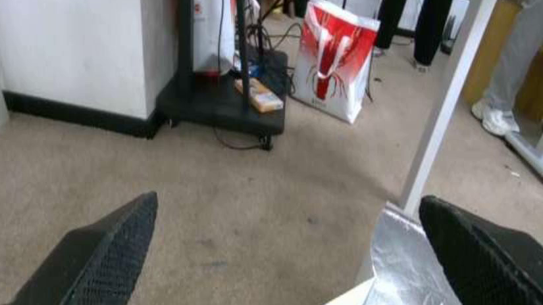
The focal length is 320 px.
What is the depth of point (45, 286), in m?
0.07
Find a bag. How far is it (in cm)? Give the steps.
Pixel: (338, 38)
Edges: (299, 52), (369, 66)
Apparent size = √((369 - 299)² + (66 - 52)²) = 71 px
Real size ≈ 28.1 cm
Depth = focal length × real size / apparent size = 320 × 28.1 / 71 = 126.6 cm
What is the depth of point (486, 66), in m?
1.63
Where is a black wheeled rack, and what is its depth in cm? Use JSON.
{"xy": [206, 100], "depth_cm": 106.6}
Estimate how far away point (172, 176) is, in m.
0.88
